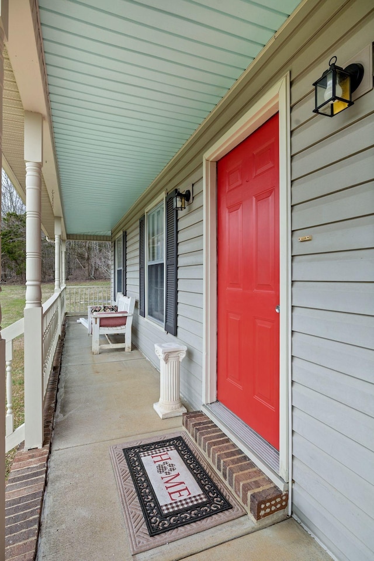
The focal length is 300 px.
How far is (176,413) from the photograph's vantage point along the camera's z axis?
9.16 feet

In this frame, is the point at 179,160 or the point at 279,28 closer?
the point at 279,28

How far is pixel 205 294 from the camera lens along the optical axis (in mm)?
2625

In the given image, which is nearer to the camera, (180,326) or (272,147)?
(272,147)

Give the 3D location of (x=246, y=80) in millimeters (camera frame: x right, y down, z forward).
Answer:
(402, -1353, 2014)

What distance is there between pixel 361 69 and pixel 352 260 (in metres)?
0.79

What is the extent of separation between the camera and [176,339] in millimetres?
3434

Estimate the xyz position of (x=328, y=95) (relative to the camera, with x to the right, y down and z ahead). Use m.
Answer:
(0.61, -0.80, 1.28)

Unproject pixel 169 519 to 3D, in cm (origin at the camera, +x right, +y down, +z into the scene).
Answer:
(-10, 129, 161)

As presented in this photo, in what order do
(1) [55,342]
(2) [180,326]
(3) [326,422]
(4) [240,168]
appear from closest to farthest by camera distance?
(3) [326,422] < (4) [240,168] < (2) [180,326] < (1) [55,342]

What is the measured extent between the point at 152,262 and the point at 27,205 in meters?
2.43

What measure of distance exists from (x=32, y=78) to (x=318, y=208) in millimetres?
1869

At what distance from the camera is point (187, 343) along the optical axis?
308 cm

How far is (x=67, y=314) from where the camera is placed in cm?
966

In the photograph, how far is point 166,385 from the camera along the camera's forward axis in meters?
2.81

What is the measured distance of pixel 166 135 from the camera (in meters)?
2.88

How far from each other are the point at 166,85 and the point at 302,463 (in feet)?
8.31

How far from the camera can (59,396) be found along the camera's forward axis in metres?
3.27

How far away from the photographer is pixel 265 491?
1.62 m

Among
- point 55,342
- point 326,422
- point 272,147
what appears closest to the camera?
point 326,422

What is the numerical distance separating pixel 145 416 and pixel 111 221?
5.79 m

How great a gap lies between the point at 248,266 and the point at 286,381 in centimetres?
84

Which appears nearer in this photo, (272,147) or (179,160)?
(272,147)
